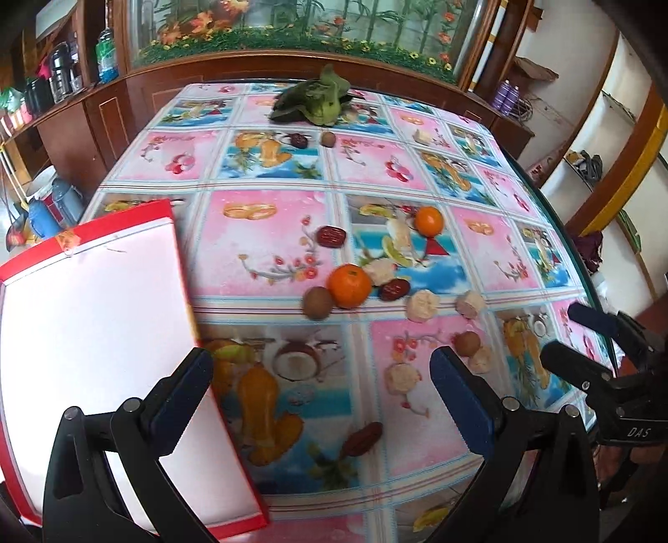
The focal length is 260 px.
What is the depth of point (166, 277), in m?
0.186
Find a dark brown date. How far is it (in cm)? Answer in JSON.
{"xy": [328, 236], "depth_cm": 22.6}
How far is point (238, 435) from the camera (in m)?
0.141
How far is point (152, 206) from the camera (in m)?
0.190
